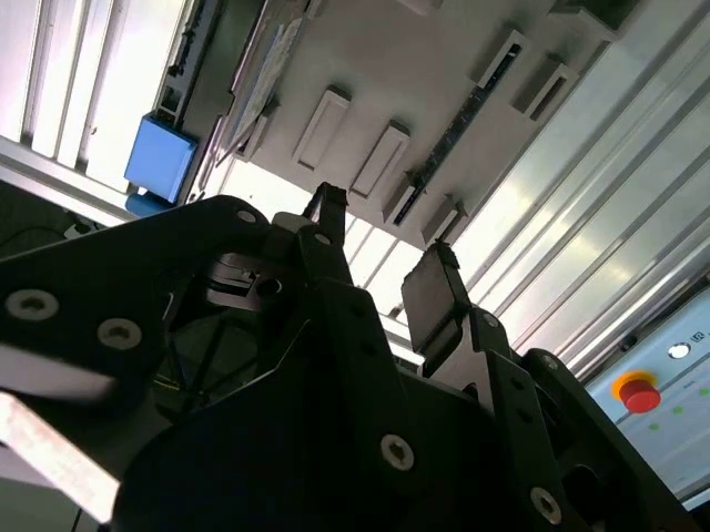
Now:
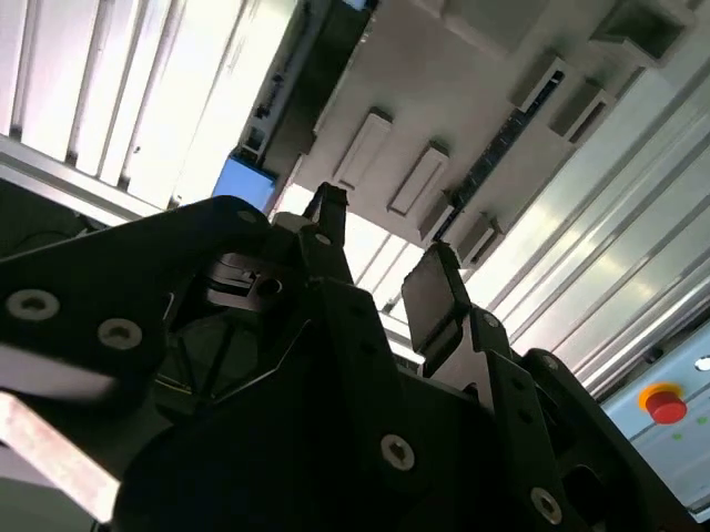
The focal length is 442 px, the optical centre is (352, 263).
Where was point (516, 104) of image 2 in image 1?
[475, 81]
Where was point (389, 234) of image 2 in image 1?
[355, 218]
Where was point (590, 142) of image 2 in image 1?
[556, 121]
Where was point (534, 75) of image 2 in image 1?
[493, 50]
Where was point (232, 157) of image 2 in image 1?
[149, 119]
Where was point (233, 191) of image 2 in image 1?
[151, 155]
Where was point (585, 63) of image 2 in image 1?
[546, 37]
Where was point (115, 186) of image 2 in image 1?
[73, 168]
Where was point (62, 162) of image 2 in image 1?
[17, 143]
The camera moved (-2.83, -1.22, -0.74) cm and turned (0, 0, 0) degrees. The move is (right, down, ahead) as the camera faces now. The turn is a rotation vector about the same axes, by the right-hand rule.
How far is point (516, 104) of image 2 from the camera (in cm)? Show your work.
In image 1: (475, 81)
Lens distortion: small
Corrected for the turn = (475, 81) rotated by (0, 0, 0) degrees = (475, 81)
Parallax in x = 475 − 516 = -41 px
Pixels from centre = 475 − 352 = 123 px
Depth = (focal length × move right − pixels from centre × move ahead) / parallax = (442 × (-2.83) − 123 × (-0.74)) / (-41) = (-1250.86 − (-91.02)) / (-41) = -1159.84 / (-41) = 28.3 cm
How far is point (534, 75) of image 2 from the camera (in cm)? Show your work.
In image 1: (493, 50)
Lens distortion: small
Corrected for the turn = (493, 50) rotated by (0, 0, 0) degrees = (493, 50)
Parallax in x = 493 − 534 = -41 px
Pixels from centre = 493 − 352 = 141 px
Depth = (focal length × move right − pixels from centre × move ahead) / parallax = (442 × (-2.83) − 141 × (-0.74)) / (-41) = (-1250.86 − (-104.34)) / (-41) = -1146.52 / (-41) = 28.0 cm
